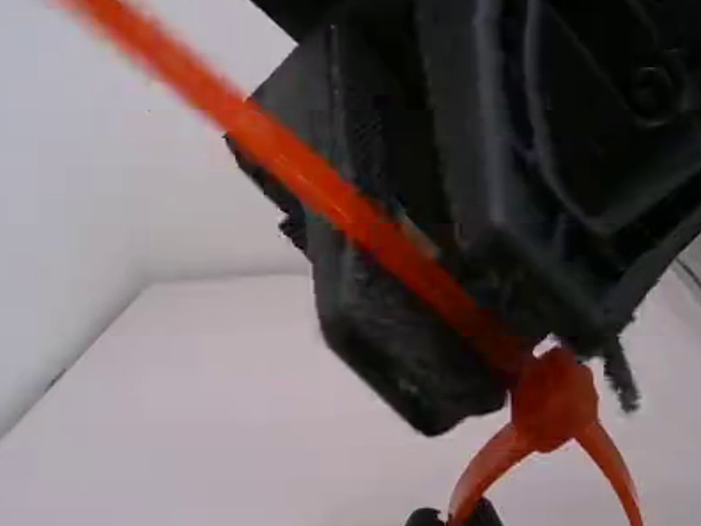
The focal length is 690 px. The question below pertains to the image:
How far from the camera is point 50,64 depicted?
80.0cm

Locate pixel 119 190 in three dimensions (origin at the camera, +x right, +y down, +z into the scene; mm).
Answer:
(-285, -90, 916)

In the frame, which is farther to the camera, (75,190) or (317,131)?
(75,190)

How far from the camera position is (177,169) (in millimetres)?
900

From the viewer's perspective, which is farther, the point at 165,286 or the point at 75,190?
the point at 165,286

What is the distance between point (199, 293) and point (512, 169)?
86.8 cm

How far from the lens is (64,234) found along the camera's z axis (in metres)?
0.79

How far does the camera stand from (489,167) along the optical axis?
0.06m

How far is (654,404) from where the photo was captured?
53.7 cm

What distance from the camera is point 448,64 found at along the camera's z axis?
76 mm

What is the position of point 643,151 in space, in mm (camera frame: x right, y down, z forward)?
(45, -17, 102)

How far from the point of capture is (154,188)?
0.92m

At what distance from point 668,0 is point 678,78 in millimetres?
25

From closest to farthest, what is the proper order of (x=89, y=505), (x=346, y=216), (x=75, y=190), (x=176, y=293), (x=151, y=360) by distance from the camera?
(x=346, y=216) → (x=89, y=505) → (x=151, y=360) → (x=75, y=190) → (x=176, y=293)

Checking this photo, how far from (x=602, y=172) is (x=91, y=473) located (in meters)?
0.55

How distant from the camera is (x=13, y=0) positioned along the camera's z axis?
745 millimetres

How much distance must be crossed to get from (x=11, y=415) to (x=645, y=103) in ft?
2.27

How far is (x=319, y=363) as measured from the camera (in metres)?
0.69

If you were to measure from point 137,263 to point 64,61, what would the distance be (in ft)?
0.85

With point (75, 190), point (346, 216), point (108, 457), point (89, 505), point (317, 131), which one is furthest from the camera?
point (75, 190)

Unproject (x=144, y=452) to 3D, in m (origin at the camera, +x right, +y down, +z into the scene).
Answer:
(-0.166, 0.155, 0.584)

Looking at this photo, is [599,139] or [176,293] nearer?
[599,139]

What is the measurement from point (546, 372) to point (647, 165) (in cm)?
4.0
